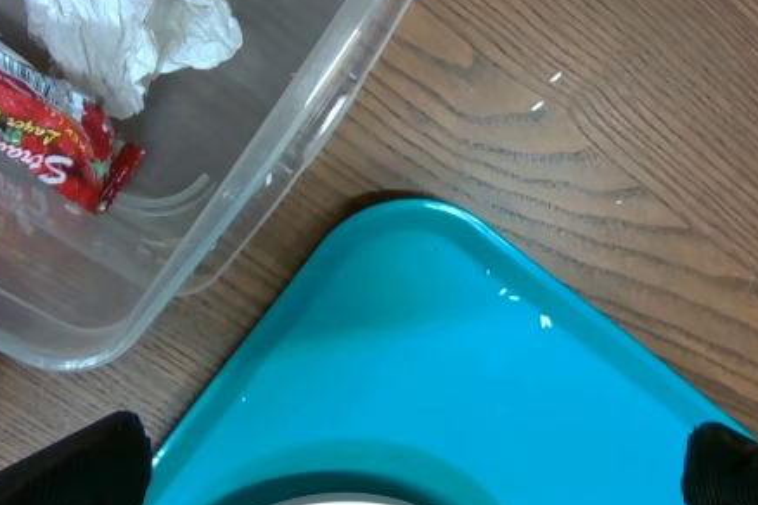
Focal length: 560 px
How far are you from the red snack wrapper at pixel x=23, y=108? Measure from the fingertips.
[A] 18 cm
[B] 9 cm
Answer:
[A] 18 cm
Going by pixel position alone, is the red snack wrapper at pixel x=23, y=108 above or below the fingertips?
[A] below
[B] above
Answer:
[B] above
